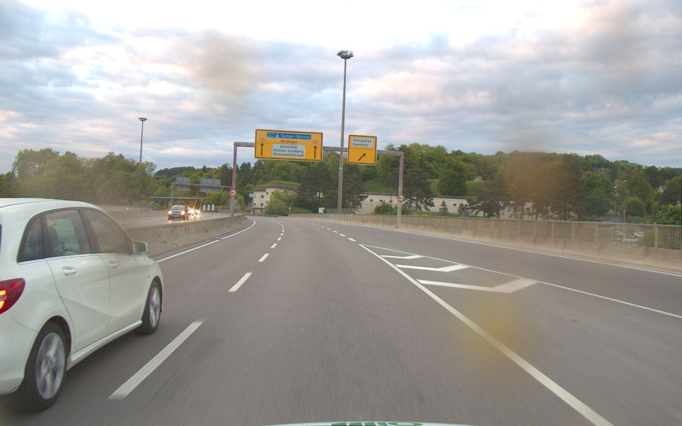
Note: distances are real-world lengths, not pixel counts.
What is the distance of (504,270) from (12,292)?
12995 millimetres

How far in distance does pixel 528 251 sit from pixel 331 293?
14.2 metres

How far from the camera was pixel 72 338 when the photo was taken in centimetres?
464

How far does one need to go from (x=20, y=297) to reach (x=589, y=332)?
6524 mm

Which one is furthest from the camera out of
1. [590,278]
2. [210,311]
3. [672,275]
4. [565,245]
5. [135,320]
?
[565,245]

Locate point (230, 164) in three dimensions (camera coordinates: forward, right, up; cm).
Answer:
(4826, -979, 358)

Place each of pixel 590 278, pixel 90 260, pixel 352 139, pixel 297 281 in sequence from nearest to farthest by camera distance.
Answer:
pixel 90 260, pixel 297 281, pixel 590 278, pixel 352 139

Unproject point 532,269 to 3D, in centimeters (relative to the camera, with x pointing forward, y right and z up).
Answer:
(1570, 509, -156)

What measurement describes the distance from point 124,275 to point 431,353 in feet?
11.0

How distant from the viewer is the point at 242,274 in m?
13.3

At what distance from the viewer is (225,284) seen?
11.6 meters

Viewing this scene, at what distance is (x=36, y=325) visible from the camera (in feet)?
13.2

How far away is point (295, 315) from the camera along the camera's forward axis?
27.7 feet

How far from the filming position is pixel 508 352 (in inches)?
251

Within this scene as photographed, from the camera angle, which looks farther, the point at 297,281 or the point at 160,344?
the point at 297,281

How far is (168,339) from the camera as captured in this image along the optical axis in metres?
6.79

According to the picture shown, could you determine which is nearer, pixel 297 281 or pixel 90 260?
pixel 90 260

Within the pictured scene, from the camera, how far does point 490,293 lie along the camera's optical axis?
35.4ft

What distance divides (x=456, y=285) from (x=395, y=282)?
130 cm

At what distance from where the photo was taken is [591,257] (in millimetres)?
19279

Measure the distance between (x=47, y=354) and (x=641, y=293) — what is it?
10537 millimetres

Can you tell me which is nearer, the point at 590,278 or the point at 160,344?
the point at 160,344

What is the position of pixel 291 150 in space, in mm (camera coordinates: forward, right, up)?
(48931, -4731, 4815)
